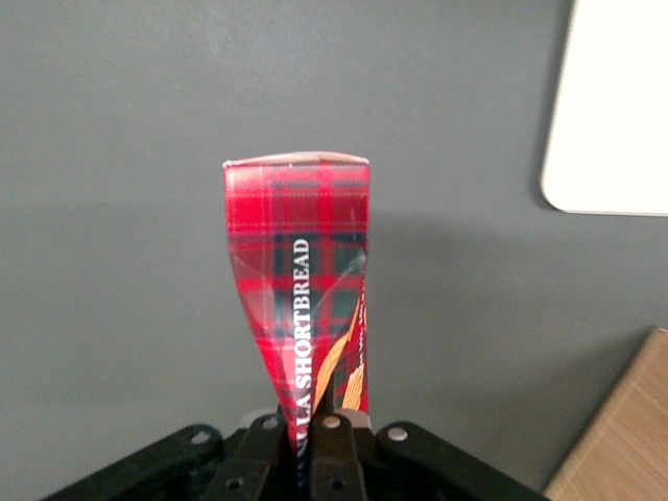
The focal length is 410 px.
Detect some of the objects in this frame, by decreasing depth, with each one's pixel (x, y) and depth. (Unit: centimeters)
1. light brown wooden board: [622, 453]; 48.0 cm
2. white rectangular board: [606, 152]; 44.0 cm

